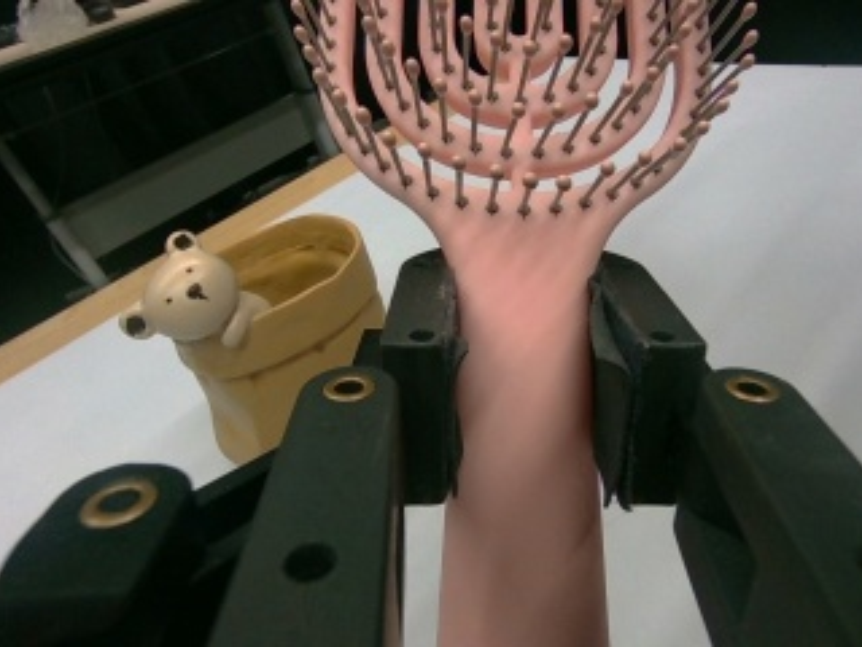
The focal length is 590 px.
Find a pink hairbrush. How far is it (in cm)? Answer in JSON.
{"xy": [521, 195], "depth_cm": 9.5}
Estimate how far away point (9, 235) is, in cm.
133.6
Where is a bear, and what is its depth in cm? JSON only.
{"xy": [195, 303], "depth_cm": 17.1}
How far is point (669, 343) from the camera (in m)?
0.077
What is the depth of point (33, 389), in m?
0.327
